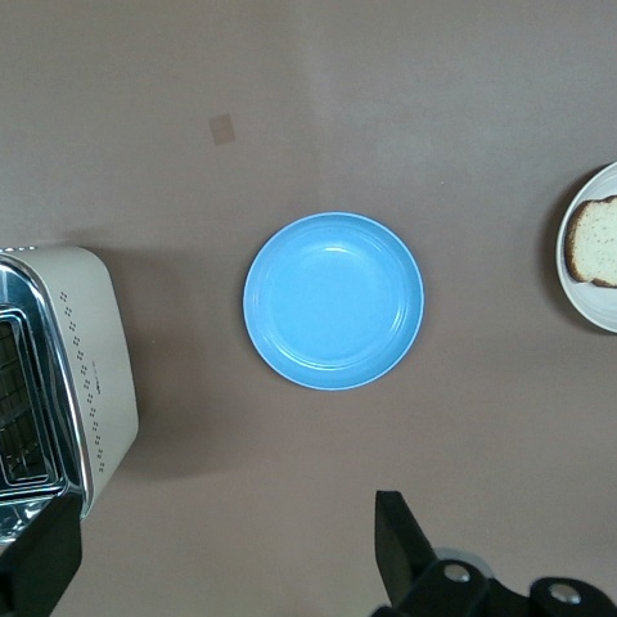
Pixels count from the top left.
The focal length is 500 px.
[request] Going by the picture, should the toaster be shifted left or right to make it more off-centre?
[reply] Left.
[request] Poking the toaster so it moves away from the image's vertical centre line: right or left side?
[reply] Right.
